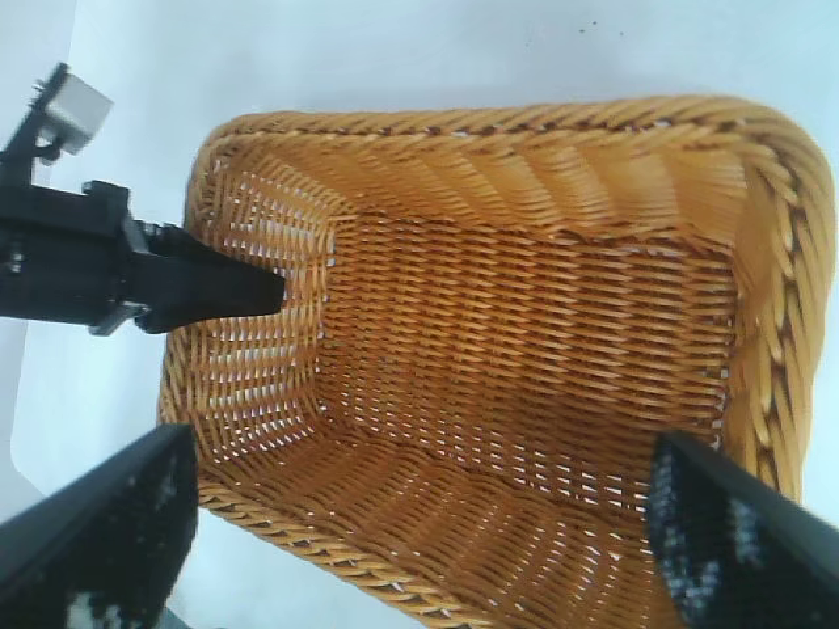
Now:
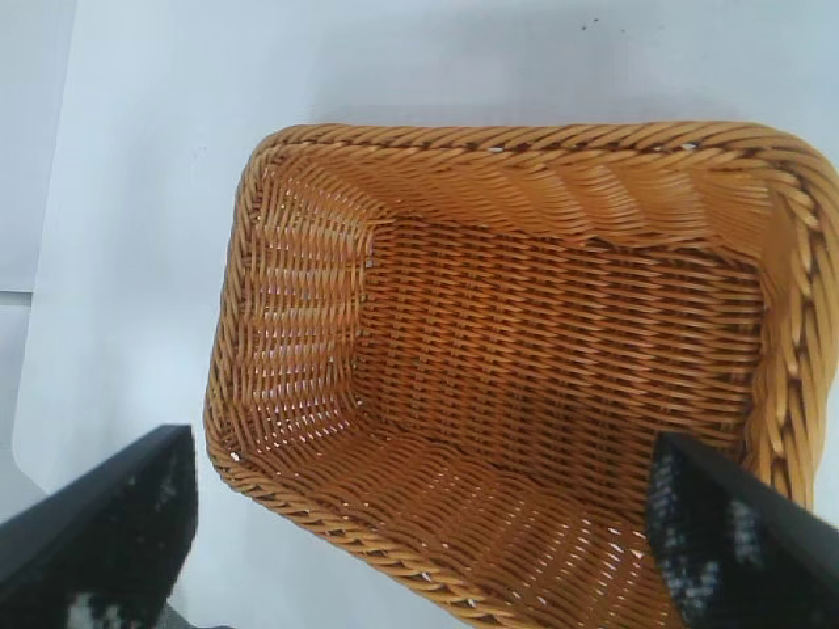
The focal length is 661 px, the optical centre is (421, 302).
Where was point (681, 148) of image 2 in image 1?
[653, 125]
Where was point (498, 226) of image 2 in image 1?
[465, 219]
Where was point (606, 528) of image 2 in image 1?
[582, 531]
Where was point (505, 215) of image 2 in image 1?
[471, 207]
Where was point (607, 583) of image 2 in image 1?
[585, 587]
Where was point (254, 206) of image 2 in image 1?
[206, 201]
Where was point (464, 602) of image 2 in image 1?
[438, 611]
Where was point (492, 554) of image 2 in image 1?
[466, 561]
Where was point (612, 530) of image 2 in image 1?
[588, 532]
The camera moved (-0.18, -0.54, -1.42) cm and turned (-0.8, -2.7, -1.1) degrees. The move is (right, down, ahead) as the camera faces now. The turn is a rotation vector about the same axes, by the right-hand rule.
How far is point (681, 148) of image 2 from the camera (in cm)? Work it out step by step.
Match in image 1: (653, 125)
Lens distortion: small
Without the rotation = (653, 125) rotated by (0.8, 2.7, 1.1) degrees = (693, 117)
Shift in y = 117 − 148 = -31 px
Pixels from centre = 117 − 302 = -185 px
Depth = (focal length × move down − pixels from centre × move ahead) ÷ shift = (661 × (-0.54) − (-185) × (-1.42)) ÷ (-31) = (-356.94 − 262.7) ÷ (-31) = -619.64 ÷ (-31) = 20.0 cm
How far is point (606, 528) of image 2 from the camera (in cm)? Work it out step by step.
Match in image 1: (582, 531)
Lens distortion: small
Without the rotation = (582, 531) rotated by (0.8, 2.7, 1.1) degrees = (610, 527)
Shift in x = 610 − 606 = 4 px, too small to triangulate
Estimated depth ≈ 28.8 cm
